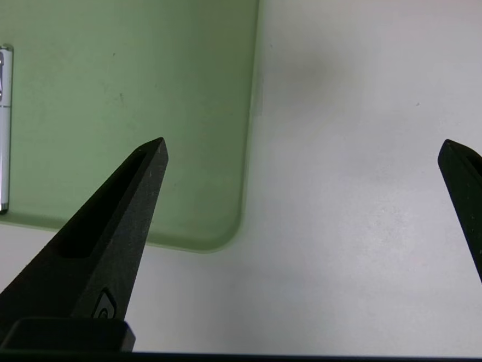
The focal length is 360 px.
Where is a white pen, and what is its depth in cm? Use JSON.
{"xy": [3, 131], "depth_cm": 29.2}
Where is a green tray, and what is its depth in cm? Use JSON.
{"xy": [137, 50], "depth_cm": 28.0}
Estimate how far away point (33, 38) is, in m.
0.29
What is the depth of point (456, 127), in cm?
26.4
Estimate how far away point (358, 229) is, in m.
0.28
